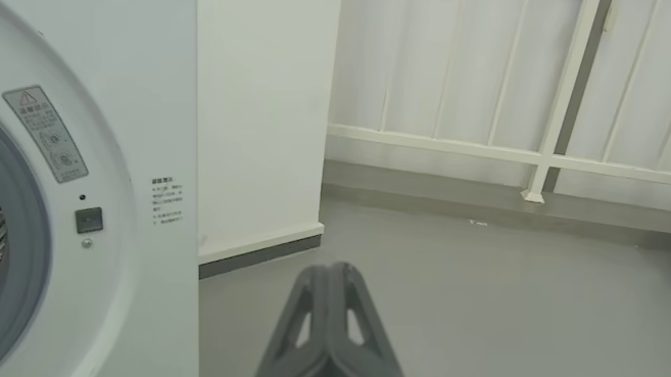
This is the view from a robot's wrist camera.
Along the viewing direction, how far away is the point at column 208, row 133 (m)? 1.112 meters
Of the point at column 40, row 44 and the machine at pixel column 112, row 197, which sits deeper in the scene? the machine at pixel column 112, row 197
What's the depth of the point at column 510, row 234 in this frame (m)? 1.686 meters
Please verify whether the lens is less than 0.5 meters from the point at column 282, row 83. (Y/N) N
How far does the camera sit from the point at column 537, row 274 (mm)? 1437 millimeters
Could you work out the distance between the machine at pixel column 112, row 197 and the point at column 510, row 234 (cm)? 147.2 centimeters
